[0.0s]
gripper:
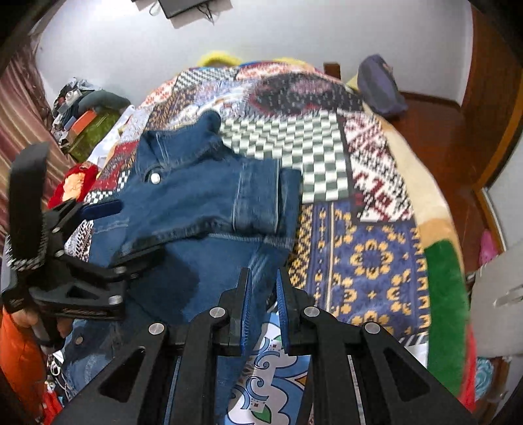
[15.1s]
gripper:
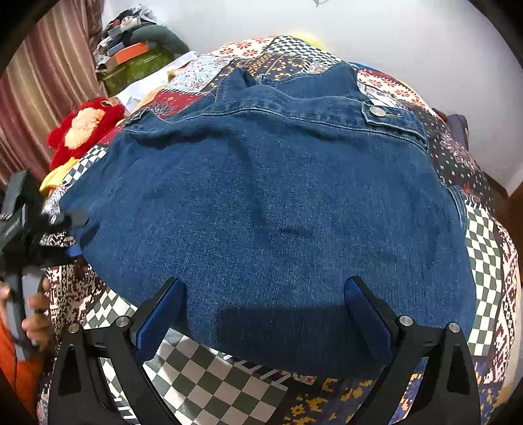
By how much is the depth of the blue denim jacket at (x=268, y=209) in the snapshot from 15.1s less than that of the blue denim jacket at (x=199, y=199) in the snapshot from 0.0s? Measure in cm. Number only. 10
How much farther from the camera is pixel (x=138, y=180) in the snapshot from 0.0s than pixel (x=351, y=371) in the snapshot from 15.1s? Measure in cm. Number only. 25
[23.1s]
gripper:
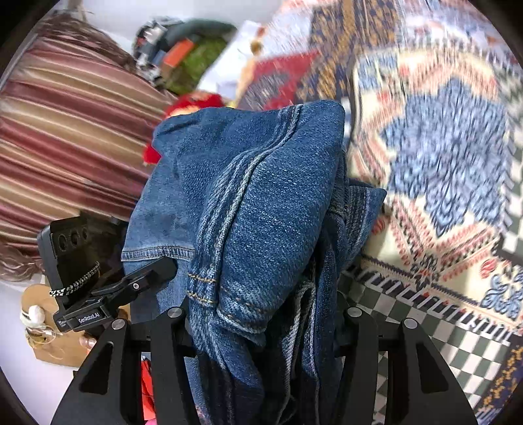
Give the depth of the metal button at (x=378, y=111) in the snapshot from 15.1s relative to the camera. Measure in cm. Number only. 15
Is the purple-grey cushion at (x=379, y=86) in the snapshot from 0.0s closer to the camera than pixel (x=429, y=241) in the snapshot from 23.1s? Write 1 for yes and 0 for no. 0
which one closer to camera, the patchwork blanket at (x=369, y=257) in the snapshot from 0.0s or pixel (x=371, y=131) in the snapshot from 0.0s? patchwork blanket at (x=369, y=257) in the snapshot from 0.0s
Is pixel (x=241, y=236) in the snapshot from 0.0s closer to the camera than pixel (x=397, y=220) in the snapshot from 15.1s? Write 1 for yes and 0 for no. 0
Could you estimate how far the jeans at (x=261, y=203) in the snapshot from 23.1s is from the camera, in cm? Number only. 7
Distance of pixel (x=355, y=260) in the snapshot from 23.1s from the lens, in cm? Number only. 14
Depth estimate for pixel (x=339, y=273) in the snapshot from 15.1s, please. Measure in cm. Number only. 11
